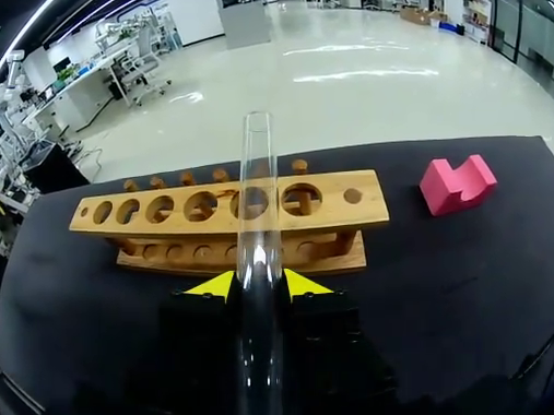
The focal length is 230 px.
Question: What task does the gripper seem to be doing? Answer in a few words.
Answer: Placing a test tube in a rack

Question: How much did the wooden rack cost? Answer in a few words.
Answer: Can't tell from the photo.

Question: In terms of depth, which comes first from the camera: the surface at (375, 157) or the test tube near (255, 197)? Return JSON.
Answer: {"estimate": "test tube near (255, 197)"}

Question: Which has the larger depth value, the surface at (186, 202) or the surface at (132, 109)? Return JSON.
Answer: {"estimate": "surface at (132, 109)"}

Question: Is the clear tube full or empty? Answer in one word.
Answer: Empty

